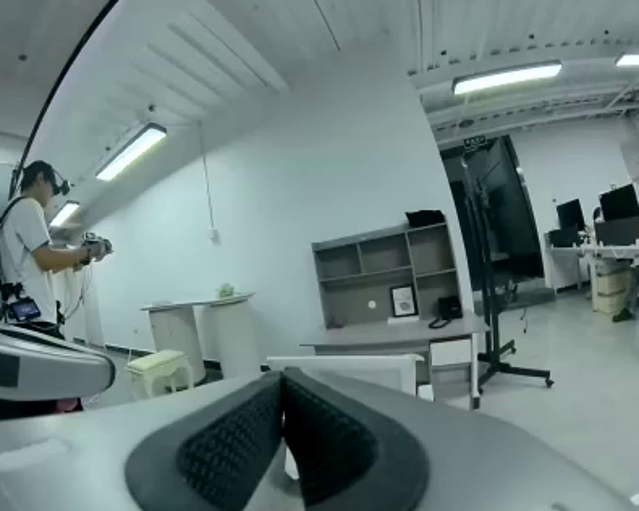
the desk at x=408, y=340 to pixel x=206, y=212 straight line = 201 centimeters.
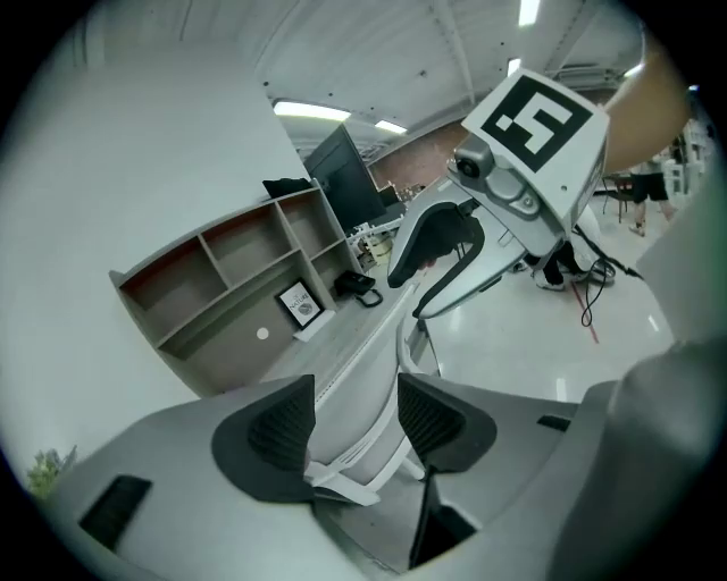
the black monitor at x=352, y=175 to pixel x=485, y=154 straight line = 125 centimeters.
